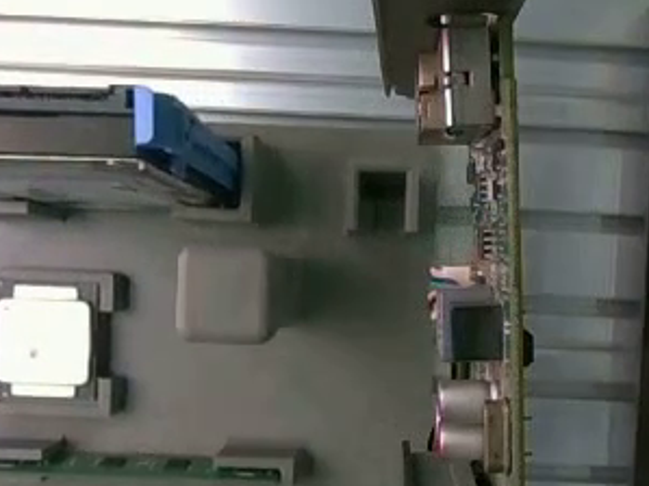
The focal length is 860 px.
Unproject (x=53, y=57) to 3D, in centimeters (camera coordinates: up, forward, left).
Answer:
(8.5, 41.6, 12.5)

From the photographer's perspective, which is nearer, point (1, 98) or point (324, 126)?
point (1, 98)

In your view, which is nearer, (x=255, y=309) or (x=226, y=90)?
(x=255, y=309)

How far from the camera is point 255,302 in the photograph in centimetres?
25.4

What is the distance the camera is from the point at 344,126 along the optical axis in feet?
1.32

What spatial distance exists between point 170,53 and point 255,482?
0.655 feet

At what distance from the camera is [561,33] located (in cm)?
39.4

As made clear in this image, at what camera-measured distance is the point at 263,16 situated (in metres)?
0.41

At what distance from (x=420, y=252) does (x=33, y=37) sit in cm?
20.5

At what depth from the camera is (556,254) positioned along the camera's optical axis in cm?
39.0

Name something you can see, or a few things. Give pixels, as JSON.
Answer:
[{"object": "gpu", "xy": [493, 317]}]

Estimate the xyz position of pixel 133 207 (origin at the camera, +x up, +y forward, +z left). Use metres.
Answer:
(0.015, 0.379, 0.081)

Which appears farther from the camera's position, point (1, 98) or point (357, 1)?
point (357, 1)

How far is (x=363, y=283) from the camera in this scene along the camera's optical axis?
0.39m

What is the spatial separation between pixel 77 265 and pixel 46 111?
0.518ft

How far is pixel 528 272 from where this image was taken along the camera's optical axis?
391 millimetres

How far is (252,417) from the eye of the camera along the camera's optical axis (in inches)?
15.44

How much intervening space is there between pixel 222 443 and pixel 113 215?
0.12 meters
